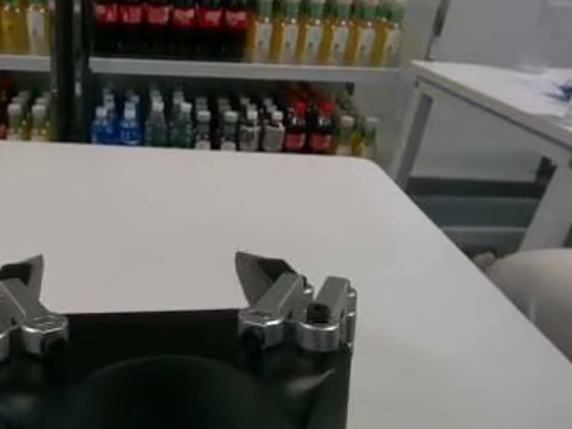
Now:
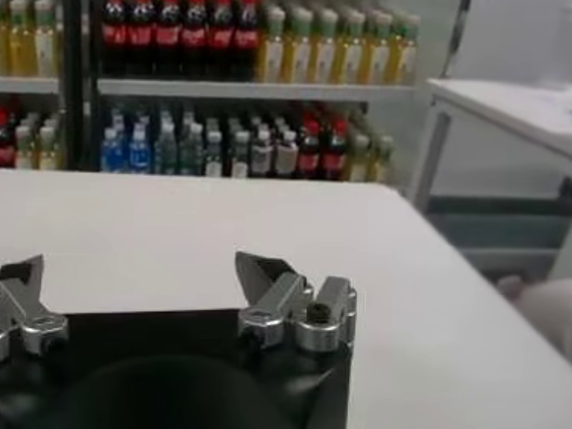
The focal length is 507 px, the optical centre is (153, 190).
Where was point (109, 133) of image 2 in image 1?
[99, 112]
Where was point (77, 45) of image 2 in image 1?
[68, 23]
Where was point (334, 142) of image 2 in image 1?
[321, 123]
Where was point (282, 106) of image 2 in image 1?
[271, 86]
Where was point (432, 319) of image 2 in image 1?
[406, 277]
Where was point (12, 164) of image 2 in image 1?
[4, 138]
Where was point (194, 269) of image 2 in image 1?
[188, 233]
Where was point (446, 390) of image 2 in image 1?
[415, 336]
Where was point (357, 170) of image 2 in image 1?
[342, 150]
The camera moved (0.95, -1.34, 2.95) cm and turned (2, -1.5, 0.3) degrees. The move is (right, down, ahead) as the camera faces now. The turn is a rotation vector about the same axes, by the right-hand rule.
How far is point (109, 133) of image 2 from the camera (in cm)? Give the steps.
In image 1: (99, 112)
Lens distortion: small
Corrected for the turn = (99, 112) rotated by (-2, 1.5, -0.3) degrees = (112, 130)
Parallax in x = 112 − 109 = 3 px, too small to triangulate
Depth ≈ 146.6 cm
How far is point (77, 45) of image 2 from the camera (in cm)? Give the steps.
In image 1: (68, 23)
Lens distortion: small
Corrected for the turn = (68, 23) rotated by (-2, 1.5, -0.3) degrees = (82, 43)
Parallax in x = 82 − 77 = 5 px, too small to triangulate
Depth ≈ 126.3 cm
